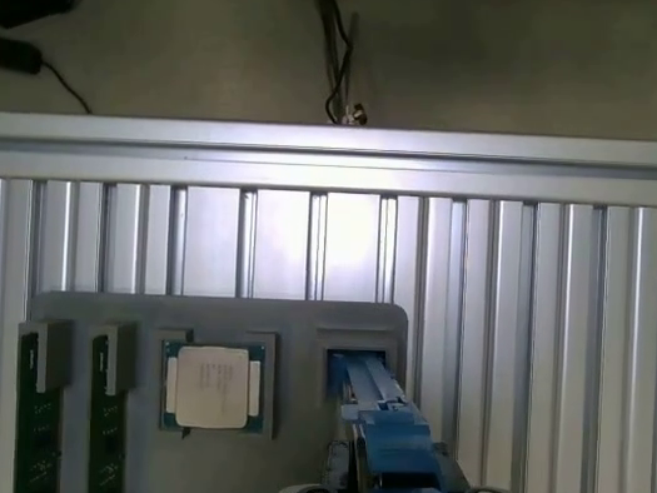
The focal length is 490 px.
distance camera the point @ (213,384)
Approx. 25.0 centimeters.
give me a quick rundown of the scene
A grey fixture sits on a ribbed metal surface, holding two green circuit boards on the left and a silver-topped processor near the middle. A blue gripper reaches into a square slot on the right side of the fixture. Some dark cables are visible on the plain surface beyond the metal edge.
Give an estimate of the distance between the spot at (119,352) and the point @ (213,384).
Approx. 5.0 centimeters.
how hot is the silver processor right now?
Can't tell from a photo.
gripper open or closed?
Looks closed or nearly so, but the tips are hard to see.
